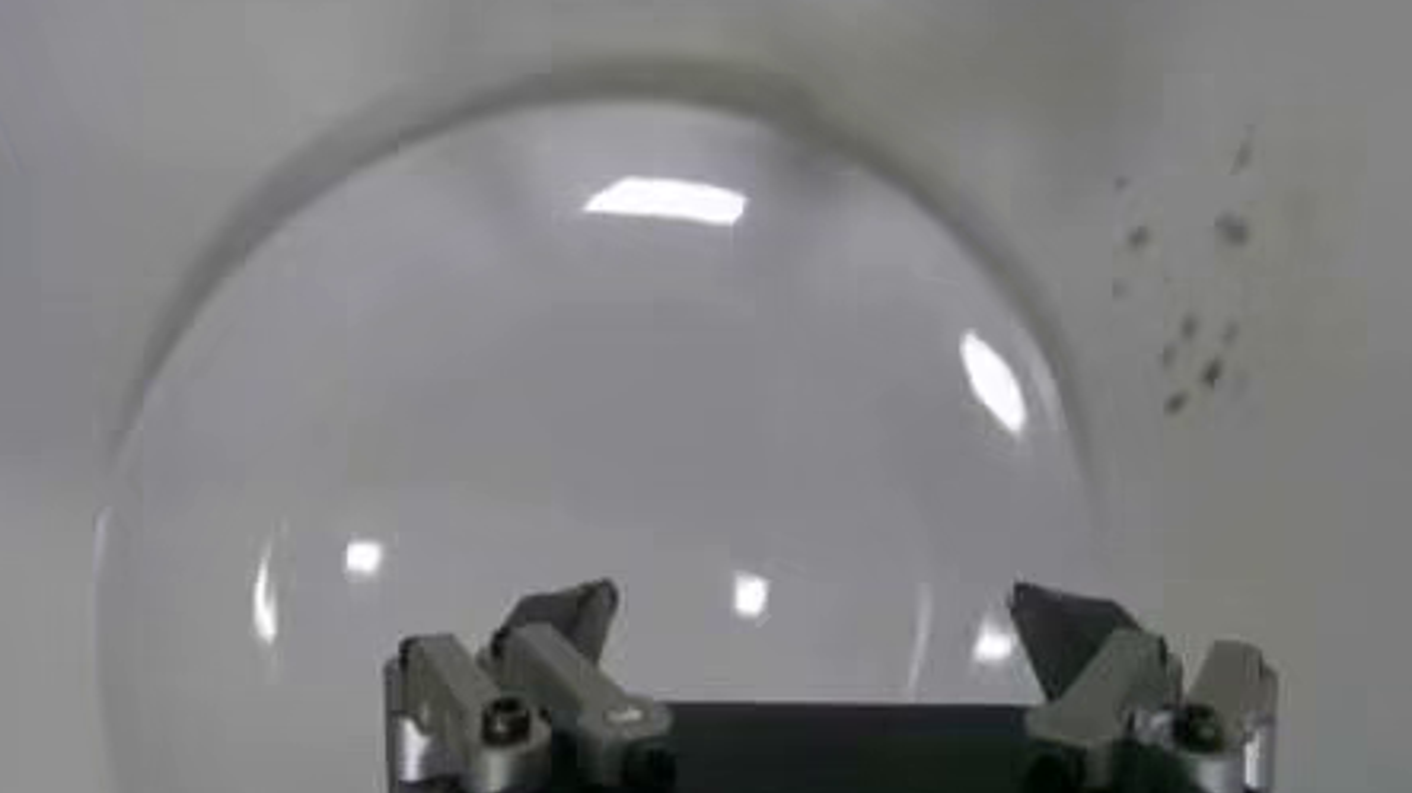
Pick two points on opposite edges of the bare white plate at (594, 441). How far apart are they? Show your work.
Physical span ≈ 30.6 cm
Edge pixels: (103, 656), (1015, 303)
Apparent span = sqrt((1015 - 103)^2 + (656 - 303)^2) = 978 px
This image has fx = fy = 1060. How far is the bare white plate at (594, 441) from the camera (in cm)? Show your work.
Distance = focal length * physical span / apparent span = 1060 * 30.6 / 978 = 33.2 cm
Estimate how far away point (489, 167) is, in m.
0.327
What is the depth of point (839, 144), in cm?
36.9
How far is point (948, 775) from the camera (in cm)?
15.3
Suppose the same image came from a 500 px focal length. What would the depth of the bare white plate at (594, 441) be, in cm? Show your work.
Distance = focal length * physical span / apparent span = 500 * 30.6 / 978 = 15.6 cm
